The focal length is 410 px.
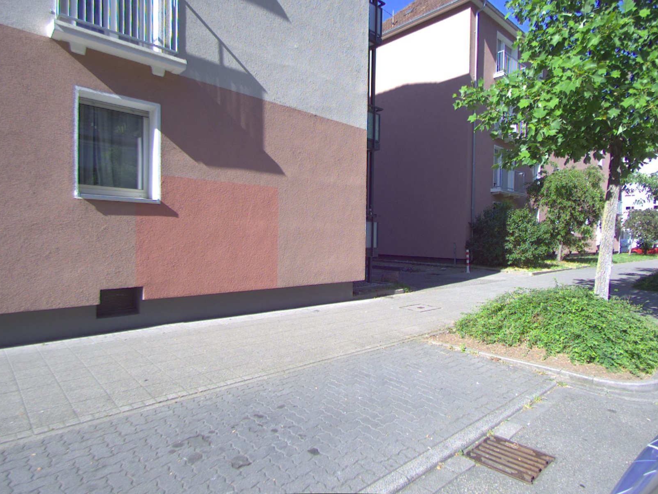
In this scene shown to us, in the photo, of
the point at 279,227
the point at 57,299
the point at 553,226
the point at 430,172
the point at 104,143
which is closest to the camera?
the point at 57,299

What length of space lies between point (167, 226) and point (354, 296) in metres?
4.48

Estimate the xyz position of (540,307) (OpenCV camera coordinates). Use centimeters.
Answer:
(315, 87, 605)

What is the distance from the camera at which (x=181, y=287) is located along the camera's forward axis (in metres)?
6.34

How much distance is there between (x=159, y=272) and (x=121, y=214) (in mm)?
963

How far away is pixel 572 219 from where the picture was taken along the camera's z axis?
2114 cm

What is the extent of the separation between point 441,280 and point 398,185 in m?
9.34

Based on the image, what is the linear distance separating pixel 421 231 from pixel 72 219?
57.2ft

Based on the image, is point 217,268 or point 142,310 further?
point 217,268

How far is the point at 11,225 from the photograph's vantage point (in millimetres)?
4940

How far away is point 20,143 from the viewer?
4986 mm

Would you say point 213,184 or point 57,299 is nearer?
point 57,299

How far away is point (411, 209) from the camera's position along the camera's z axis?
2129 cm

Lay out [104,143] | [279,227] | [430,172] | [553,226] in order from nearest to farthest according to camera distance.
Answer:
[104,143] < [279,227] < [430,172] < [553,226]

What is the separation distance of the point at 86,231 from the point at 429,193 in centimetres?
1728

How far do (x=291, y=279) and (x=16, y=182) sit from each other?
438 cm

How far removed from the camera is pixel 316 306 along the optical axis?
8.12 metres

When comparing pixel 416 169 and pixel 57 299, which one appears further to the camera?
pixel 416 169

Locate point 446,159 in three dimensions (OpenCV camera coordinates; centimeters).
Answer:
(570, -407, 1970)

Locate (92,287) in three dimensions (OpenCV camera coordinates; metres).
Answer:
(-3.18, 0.52, 5.54)

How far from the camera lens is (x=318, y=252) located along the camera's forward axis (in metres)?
8.22

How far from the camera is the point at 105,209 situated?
5.63 meters

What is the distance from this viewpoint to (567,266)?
18.6m
